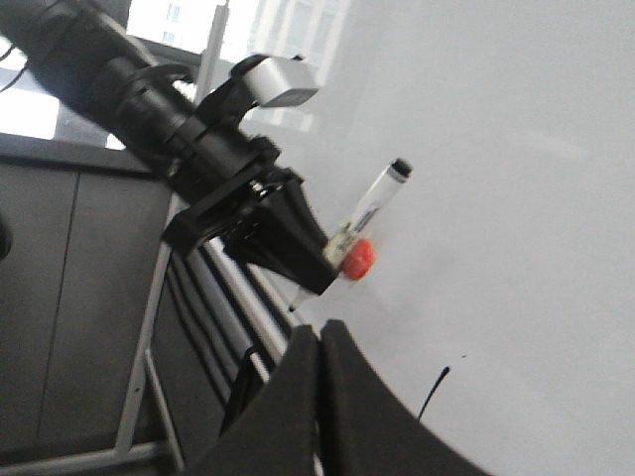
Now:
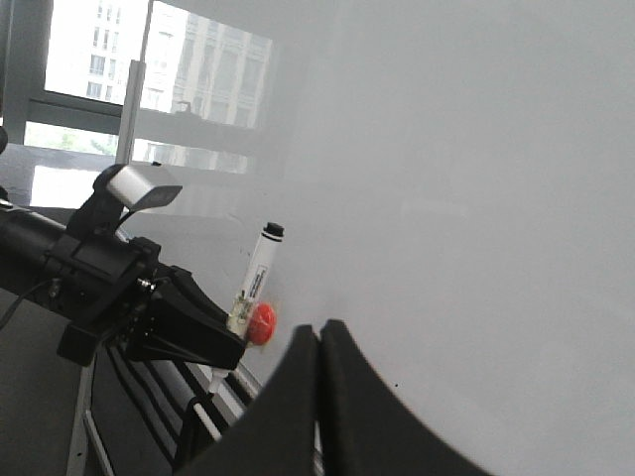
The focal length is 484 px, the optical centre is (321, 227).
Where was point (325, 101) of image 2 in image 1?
[404, 58]
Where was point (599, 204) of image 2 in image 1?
out of view
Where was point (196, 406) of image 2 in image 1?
[253, 355]
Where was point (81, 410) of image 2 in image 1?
[142, 348]
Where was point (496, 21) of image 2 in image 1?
out of view
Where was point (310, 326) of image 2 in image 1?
on the gripper
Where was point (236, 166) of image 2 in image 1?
[299, 124]
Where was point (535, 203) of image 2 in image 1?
out of view
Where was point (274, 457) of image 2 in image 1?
on the gripper
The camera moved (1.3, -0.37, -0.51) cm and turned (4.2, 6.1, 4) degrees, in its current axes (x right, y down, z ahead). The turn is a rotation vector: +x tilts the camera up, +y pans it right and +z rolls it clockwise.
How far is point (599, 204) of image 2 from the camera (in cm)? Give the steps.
Same point in image 1: out of view, so can't triangulate
Depth ≈ 26.4 cm
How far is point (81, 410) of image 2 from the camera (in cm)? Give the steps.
Same point in image 1: (142, 348)
Lens distortion: small
Corrected for the turn = (142, 348) rotated by (-4.2, -6.1, -4) degrees = (87, 408)
Shift in x = 87 − 81 = 6 px, too small to triangulate
Depth ≈ 102.9 cm
